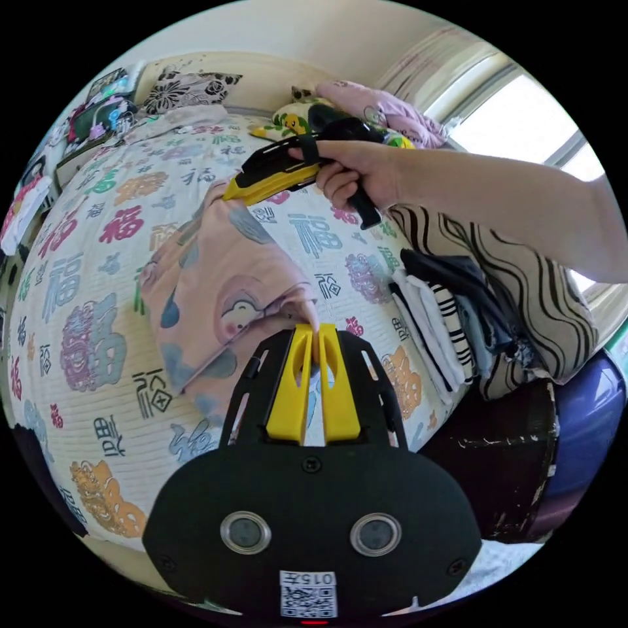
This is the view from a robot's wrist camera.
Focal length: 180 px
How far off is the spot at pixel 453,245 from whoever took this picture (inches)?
roughly 28.0 in
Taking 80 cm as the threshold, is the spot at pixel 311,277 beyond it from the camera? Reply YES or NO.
NO
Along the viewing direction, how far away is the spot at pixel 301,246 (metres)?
roughly 0.484 m
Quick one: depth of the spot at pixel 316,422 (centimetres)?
roughly 32.5 cm
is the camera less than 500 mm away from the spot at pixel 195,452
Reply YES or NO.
YES
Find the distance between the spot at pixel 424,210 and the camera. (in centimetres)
roughly 76.7 cm
